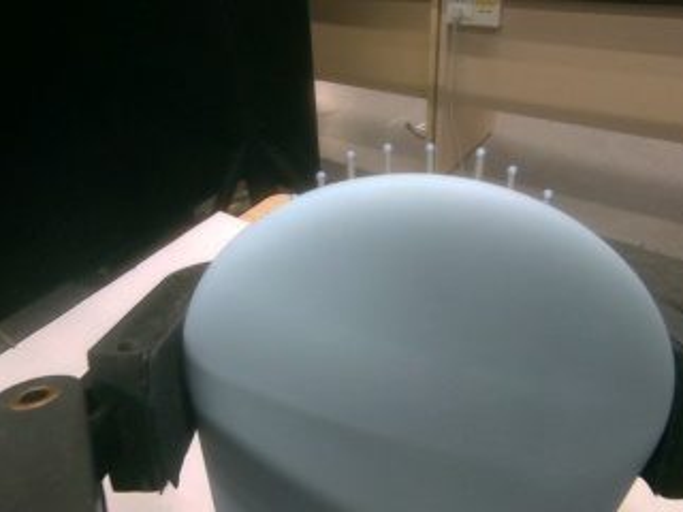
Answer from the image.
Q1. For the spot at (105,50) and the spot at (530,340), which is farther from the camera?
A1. the spot at (105,50)

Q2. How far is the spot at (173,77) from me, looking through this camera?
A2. 1.30 m

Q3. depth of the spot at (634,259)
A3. 1.44 m

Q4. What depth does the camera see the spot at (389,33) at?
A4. 1.62 m

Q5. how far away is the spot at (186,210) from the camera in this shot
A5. 1.51 m

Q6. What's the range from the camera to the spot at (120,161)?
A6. 1.26 m

